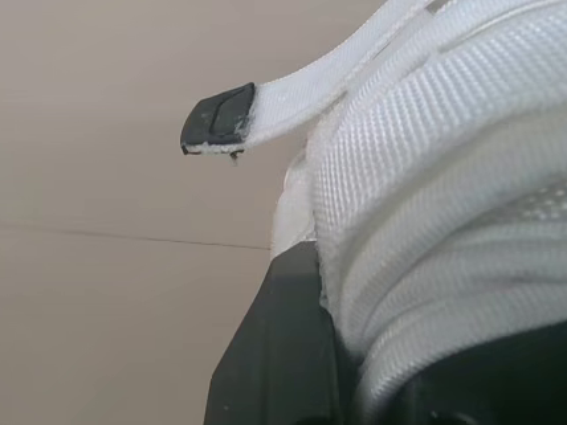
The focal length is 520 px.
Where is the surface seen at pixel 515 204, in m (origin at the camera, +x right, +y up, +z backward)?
(0.025, 0.001, -0.054)

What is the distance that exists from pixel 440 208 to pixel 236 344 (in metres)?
0.029

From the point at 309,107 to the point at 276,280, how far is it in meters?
0.033

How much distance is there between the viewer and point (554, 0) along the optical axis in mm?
61

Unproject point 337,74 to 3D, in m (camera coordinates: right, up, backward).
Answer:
(0.010, 0.024, -0.092)

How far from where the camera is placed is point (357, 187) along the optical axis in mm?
60

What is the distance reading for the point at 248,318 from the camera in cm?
6.7

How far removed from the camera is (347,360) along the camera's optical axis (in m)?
0.061

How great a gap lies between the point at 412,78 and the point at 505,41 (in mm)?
11

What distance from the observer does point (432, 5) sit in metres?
0.072

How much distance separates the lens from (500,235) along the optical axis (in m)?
0.055

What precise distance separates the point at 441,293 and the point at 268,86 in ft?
0.199

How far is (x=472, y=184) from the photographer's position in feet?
0.178

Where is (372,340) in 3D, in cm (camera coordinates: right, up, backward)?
(1.0, -1.5, -5.9)

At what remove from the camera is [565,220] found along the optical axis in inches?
2.09

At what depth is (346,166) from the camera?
62mm
